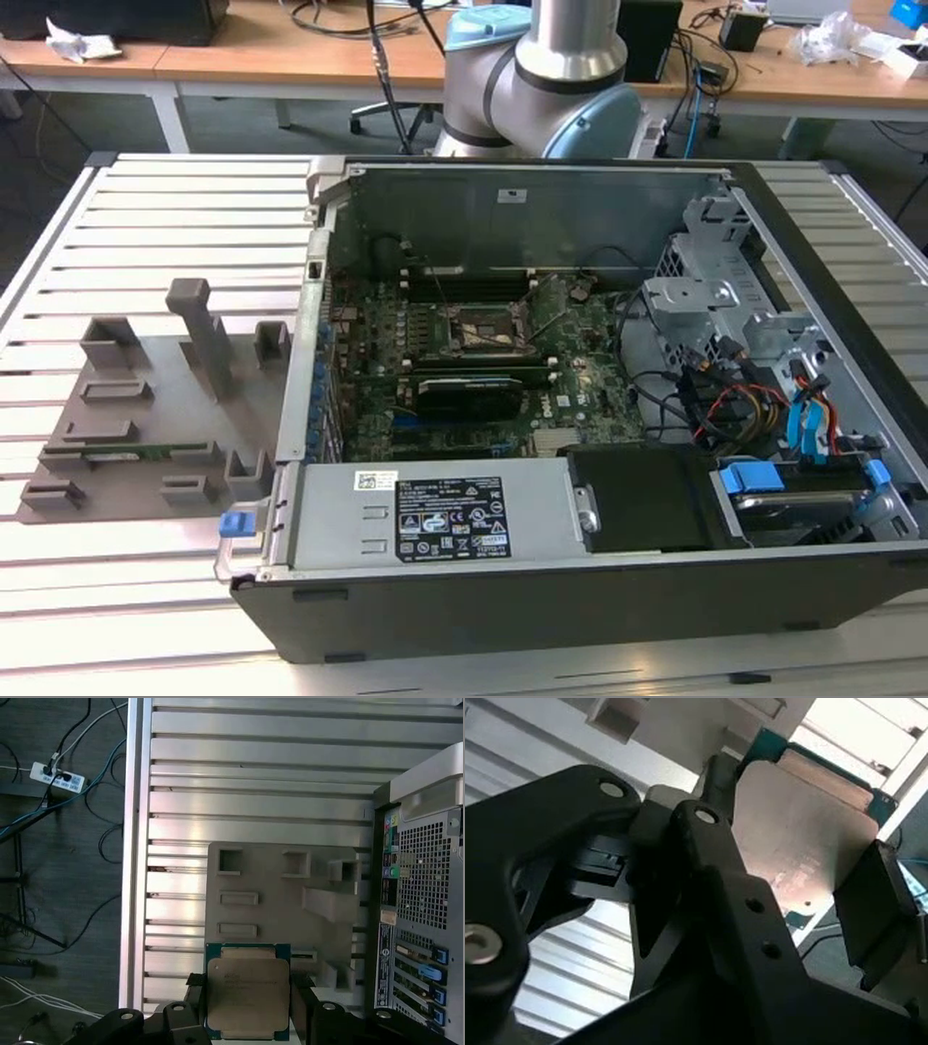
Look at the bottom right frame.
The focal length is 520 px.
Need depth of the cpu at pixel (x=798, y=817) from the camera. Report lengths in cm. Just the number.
13.8

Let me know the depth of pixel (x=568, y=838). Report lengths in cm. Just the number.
9.3

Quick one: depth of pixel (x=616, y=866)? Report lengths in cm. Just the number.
10.6

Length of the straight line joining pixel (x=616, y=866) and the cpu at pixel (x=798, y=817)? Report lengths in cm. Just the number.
5.6

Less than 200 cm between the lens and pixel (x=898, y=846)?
yes

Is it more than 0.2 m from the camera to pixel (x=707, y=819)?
no

